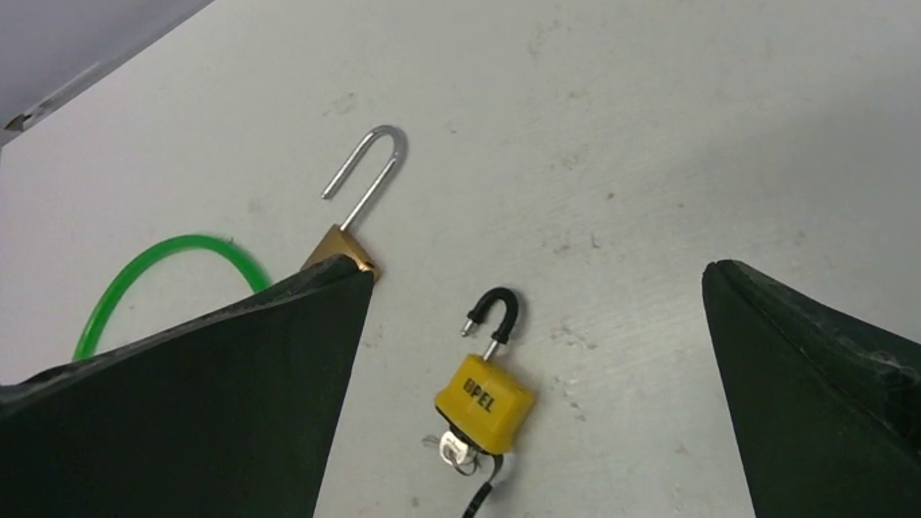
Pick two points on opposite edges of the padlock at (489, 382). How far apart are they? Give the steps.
Physical size ≈ 4.6 cm
Endpoints: (457, 370), (534, 400)
Size in the image = √((534 - 457)² + (400 - 370)²) = 83 px
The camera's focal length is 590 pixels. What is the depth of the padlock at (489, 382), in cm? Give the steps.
Distance = focal length · physical size / size in the image = 590 · 4.6 / 83 = 32.7 cm
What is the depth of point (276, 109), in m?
0.518
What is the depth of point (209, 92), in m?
0.576
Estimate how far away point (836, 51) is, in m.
0.308
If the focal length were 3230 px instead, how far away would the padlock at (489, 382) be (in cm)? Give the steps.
Distance = focal length · physical size / size in the image = 3230 · 4.6 / 83 = 179.0 cm
